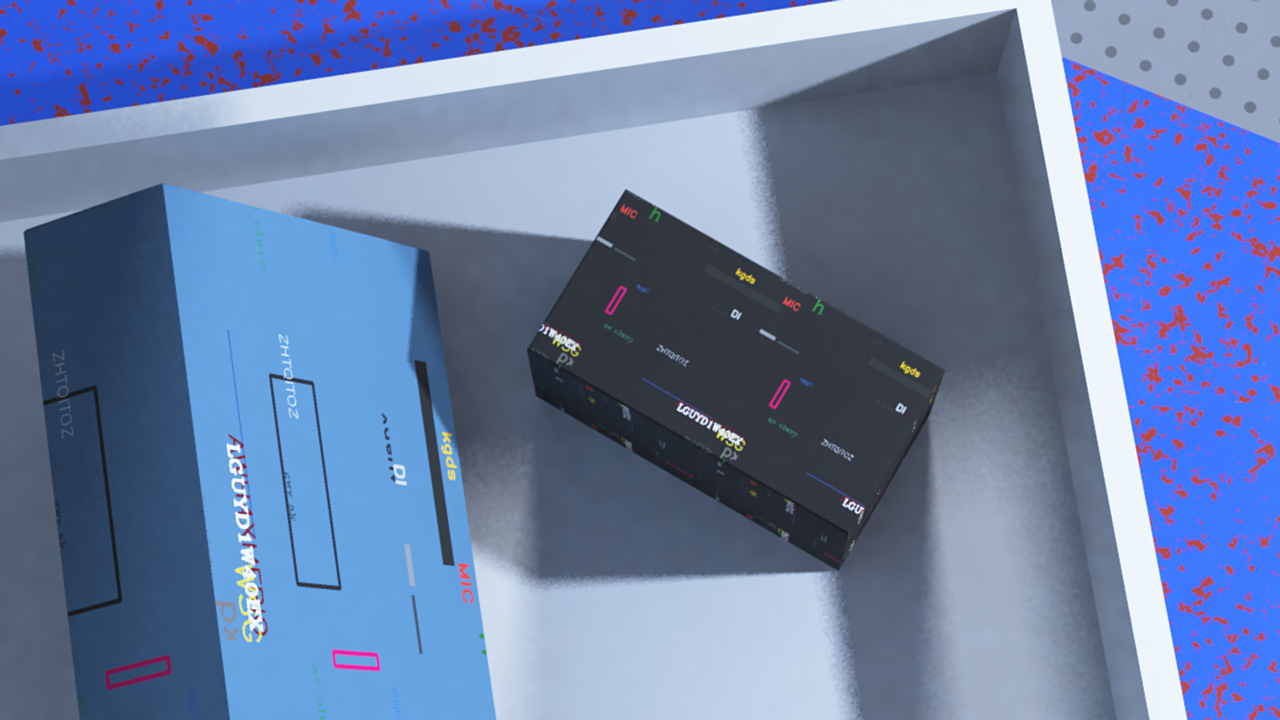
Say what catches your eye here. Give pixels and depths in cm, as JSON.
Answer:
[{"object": "box", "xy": [732, 379], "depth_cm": 110.6}]

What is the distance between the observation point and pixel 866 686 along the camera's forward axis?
3.798 ft

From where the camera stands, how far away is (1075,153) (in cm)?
112.4

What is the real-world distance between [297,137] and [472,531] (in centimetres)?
15.0

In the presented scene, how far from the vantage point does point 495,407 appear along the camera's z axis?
46.49 inches

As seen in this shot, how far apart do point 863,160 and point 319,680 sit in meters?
0.292

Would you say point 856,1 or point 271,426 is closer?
point 271,426

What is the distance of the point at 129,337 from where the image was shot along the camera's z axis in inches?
40.91

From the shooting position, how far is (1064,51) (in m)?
2.024

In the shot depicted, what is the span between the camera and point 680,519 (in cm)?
117.1

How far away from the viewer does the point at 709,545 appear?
46.03 inches

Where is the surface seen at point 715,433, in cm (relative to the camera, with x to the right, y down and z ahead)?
(2.5, 2.4, 110.2)

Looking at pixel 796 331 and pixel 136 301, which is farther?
pixel 796 331

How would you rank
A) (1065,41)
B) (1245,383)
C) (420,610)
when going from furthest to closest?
(1065,41) → (1245,383) → (420,610)

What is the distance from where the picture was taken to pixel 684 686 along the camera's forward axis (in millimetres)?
1158

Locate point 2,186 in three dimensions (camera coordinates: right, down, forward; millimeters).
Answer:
(-220, -60, 1158)

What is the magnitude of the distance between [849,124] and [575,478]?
6.36 inches

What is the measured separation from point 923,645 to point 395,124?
0.840ft
